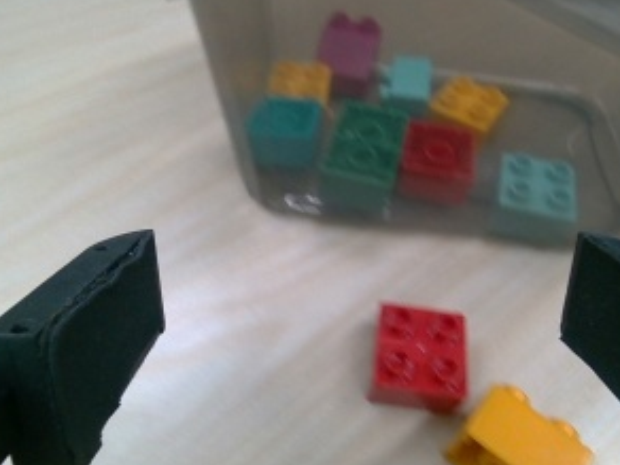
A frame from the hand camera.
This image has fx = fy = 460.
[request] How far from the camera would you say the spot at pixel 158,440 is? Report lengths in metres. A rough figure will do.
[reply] It's about 0.16 m away.
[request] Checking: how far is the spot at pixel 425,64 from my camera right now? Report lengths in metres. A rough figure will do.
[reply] Roughly 0.13 m from the viewpoint.
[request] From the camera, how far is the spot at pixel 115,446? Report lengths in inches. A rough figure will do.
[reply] Depth: 6 in.
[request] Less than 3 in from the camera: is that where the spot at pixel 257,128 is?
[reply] No
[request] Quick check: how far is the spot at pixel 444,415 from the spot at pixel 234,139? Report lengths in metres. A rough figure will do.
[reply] Looks like 0.13 m.
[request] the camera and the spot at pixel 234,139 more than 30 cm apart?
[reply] No
